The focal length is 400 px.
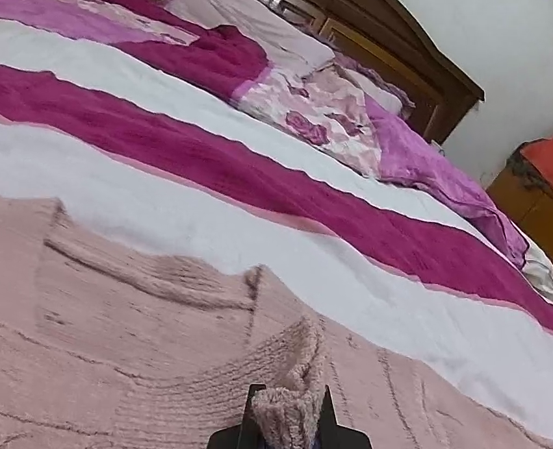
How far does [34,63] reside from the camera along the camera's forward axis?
1.435 ft

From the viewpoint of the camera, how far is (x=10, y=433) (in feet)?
0.35

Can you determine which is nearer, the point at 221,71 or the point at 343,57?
the point at 221,71

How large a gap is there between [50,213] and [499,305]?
47.1 centimetres

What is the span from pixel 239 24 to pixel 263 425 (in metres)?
1.63

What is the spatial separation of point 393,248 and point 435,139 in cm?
176.9

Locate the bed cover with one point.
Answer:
[223, 137]

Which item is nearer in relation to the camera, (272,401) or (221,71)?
(272,401)

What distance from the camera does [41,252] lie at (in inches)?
7.50

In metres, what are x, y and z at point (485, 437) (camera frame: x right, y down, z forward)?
(0.159, 0.155, 0.240)

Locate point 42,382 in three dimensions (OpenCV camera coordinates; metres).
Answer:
(-0.096, 0.059, 0.132)

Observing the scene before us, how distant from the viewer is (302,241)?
35.0 cm

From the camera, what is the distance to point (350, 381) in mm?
225

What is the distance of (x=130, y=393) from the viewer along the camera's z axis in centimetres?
15.1

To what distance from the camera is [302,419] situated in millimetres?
90

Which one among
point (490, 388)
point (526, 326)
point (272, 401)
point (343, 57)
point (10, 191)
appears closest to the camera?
point (272, 401)

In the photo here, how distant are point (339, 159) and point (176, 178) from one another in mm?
390

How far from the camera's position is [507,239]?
70.2 cm
